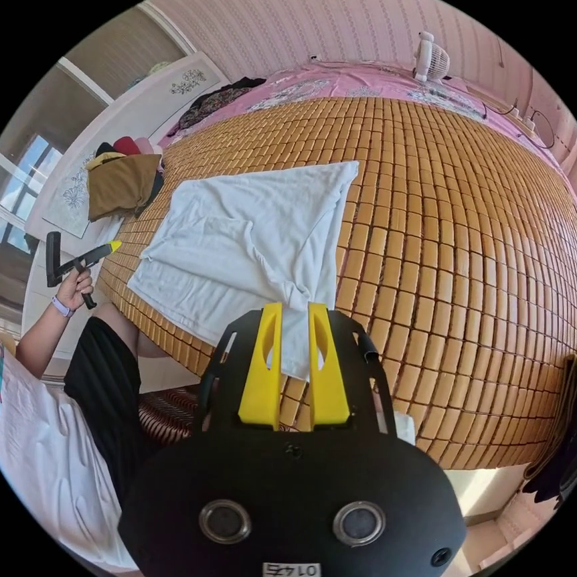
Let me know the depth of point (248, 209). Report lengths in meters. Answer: The depth is 0.312 meters.
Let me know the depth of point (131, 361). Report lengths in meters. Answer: The depth is 0.377 meters.
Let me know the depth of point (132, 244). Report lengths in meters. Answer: The depth is 0.463 meters.
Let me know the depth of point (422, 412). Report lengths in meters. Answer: The depth is 0.145 meters.
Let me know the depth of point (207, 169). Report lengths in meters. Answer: The depth is 0.444 meters.
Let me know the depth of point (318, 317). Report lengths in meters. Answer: The depth is 0.100 meters.
